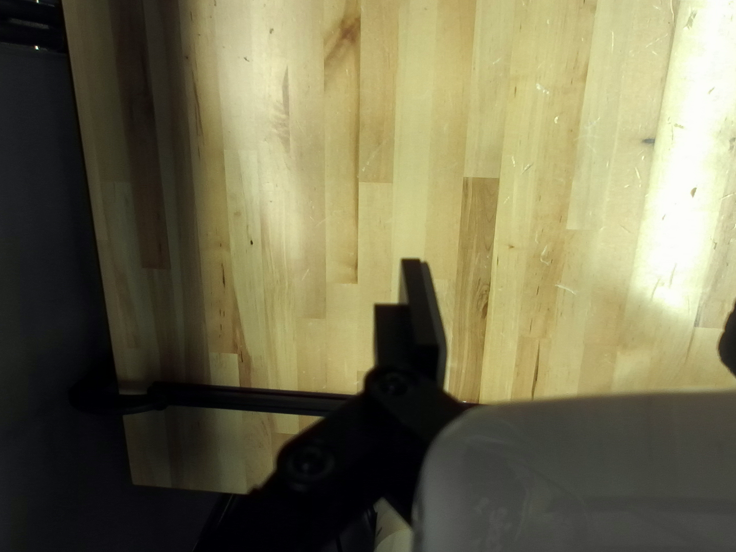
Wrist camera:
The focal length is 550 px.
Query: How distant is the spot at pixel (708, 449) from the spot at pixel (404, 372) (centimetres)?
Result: The distance separating the spot at pixel (404, 372) and the spot at pixel (708, 449) is roughly 5.1 cm.
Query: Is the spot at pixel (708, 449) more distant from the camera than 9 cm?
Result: no
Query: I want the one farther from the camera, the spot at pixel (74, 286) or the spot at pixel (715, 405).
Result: For the spot at pixel (74, 286) versus the spot at pixel (715, 405), the deeper object is the spot at pixel (74, 286).
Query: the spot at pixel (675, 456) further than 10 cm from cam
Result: no
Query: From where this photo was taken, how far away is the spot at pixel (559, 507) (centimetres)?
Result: The camera sees the spot at pixel (559, 507) at a depth of 6.4 cm.
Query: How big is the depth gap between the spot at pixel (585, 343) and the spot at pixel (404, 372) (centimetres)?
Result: From the viewpoint, the spot at pixel (585, 343) is farther than the spot at pixel (404, 372) by approximately 48.3 cm.
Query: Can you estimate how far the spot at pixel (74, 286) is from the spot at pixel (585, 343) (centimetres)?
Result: A string stretched from the spot at pixel (585, 343) to the spot at pixel (74, 286) would measure 57.8 cm.
